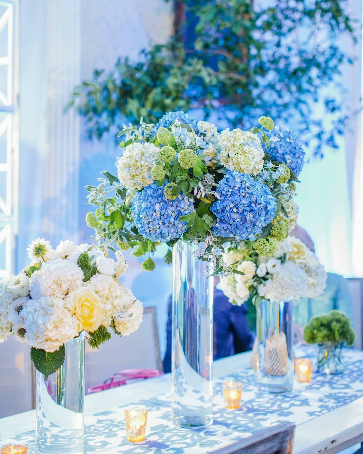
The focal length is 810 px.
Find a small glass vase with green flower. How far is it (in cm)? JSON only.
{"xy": [330, 340], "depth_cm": 256.8}
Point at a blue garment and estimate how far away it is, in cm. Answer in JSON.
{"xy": [223, 330], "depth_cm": 329.9}
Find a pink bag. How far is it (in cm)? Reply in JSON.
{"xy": [124, 377], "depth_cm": 261.4}
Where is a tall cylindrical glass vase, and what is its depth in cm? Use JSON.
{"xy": [192, 338], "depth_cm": 208.3}
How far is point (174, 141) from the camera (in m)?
2.00
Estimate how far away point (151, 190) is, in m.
1.96
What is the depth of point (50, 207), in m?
3.78
